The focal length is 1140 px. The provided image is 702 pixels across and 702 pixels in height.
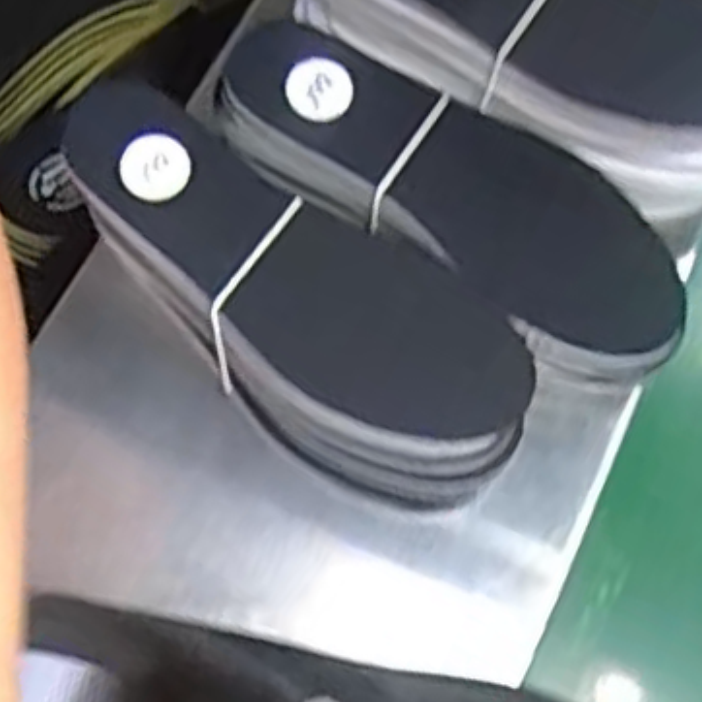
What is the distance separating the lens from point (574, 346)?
17.32 inches

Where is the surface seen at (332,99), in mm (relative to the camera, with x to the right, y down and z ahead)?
(-8, -105, 472)

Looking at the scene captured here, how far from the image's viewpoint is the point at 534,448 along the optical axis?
514 mm

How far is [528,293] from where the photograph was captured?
0.446 metres

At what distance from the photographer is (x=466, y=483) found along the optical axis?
1.481 ft

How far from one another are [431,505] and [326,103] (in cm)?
17.0

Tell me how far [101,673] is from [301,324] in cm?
15.6

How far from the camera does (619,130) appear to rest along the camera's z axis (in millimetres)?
444

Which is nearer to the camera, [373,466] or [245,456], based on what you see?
[373,466]

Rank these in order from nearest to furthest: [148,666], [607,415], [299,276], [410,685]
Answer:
1. [148,666]
2. [410,685]
3. [299,276]
4. [607,415]

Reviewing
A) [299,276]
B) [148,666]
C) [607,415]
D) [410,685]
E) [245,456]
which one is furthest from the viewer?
[245,456]

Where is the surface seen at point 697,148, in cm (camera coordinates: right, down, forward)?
(13.5, -8.0, 45.1)

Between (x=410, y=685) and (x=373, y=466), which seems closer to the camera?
(x=410, y=685)

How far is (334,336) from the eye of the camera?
1.412ft

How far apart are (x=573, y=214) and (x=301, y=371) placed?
0.132 meters

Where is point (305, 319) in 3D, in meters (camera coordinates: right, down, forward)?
(-0.017, -0.012, 0.432)

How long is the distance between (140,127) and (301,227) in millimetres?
79

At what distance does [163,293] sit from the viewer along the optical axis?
477 mm

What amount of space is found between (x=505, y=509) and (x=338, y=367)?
145 millimetres

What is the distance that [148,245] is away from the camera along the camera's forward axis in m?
0.447

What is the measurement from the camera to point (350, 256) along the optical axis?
0.449 m

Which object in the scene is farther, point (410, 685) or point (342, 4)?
point (342, 4)

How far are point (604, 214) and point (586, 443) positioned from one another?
0.333 ft
